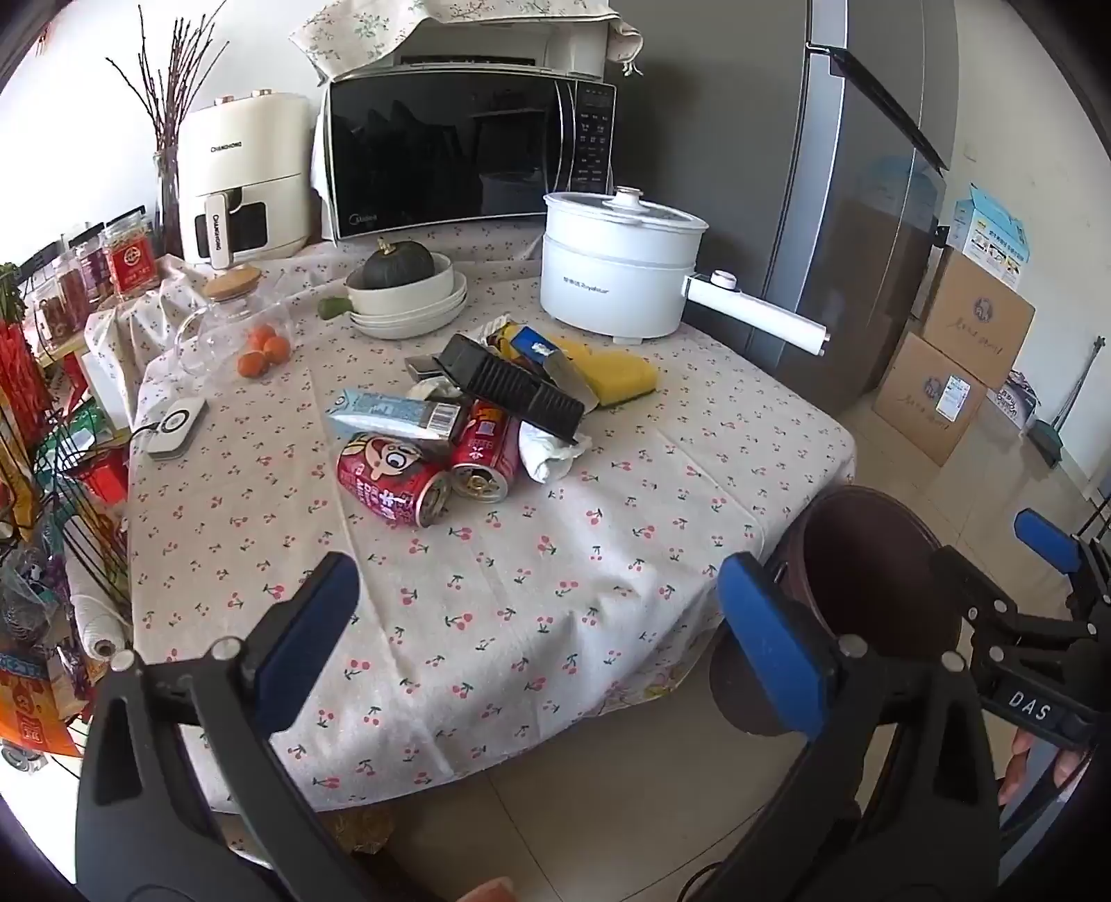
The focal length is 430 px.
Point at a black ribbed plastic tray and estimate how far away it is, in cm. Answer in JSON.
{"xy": [484, 374], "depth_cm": 29.7}
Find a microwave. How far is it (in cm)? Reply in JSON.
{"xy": [425, 145], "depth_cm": 48.9}
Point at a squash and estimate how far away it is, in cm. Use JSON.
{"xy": [407, 261], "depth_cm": 51.1}
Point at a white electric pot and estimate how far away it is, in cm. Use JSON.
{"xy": [619, 258], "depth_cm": 49.0}
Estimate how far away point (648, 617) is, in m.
0.267
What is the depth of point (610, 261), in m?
0.495
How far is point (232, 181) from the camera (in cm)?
43.2
